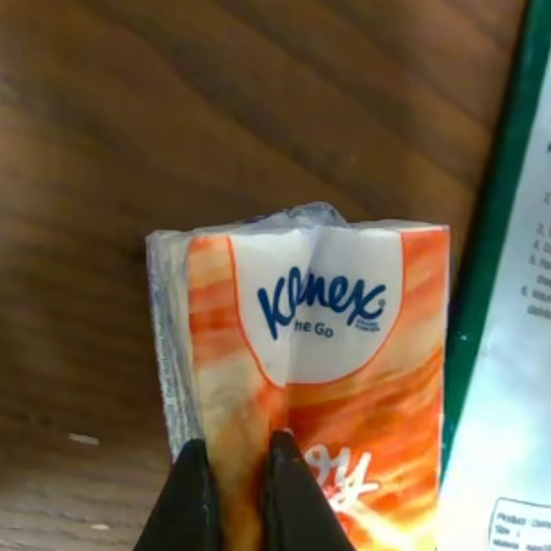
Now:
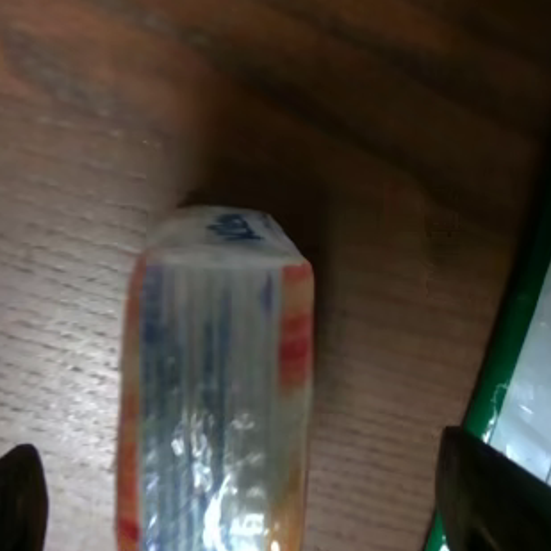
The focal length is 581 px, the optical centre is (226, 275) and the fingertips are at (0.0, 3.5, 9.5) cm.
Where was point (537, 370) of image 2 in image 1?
[484, 407]
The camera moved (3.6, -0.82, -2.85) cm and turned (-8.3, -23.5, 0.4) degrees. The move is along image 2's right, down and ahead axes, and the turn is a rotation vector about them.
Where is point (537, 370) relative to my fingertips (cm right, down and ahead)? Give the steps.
Same point in image 1: (484, 407)
Lens distortion: small
With the camera's turn undone = (484, 407) rotated by (8.3, 23.5, -0.4) degrees = (846, 346)
Disparity in x = 846 - 537 = 309 px
Pixels from centre = 846 - 226 = 620 px
Depth = (focal length × move right - pixels from centre × move ahead) / disparity = (581 × 3.6 - 620 × (-2.85)) / 309 = (2091.6 - (-1767)) / 309 = 3858.6 / 309 = 12.5 cm
Right of the camera = (x - centre x) × depth / focal length = (537 - 226) × 12.5 / 581 = 6.7 cm
Down from the camera = (y - centre y) × depth / focal length = (370 - 275) × 12.5 / 581 = 2.0 cm
Offset = (right, down, depth) - fingertips = (6.7, 2.0, 12.5) - (0.0, 3.5, 9.5) = (6.7, -1.5, 3.0) cm
Is that point where the fingertips would close? no
